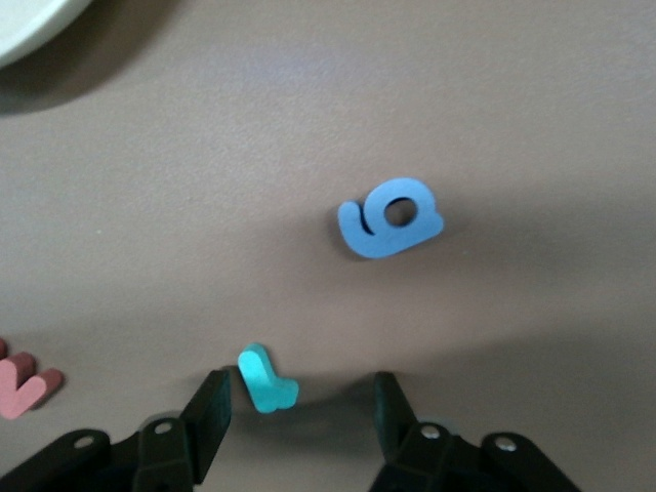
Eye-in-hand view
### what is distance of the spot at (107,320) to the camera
16.0 cm

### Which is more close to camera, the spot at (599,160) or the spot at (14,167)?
the spot at (599,160)

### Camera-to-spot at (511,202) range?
13.8 cm

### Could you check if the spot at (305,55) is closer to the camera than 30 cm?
yes

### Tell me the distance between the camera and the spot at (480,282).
14.3 cm

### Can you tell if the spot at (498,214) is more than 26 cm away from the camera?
no

